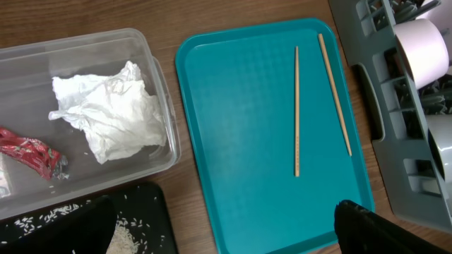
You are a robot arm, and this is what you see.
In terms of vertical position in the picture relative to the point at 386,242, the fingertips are further up.
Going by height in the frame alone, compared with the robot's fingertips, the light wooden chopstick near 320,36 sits higher.
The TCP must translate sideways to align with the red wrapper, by 11.1 inches left.
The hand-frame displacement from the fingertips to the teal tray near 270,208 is 3.1 inches right, 9.3 inches down and 9.2 inches forward.
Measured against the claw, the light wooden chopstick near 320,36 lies right.
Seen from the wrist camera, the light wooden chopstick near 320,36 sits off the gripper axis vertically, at 1.5 inches up.
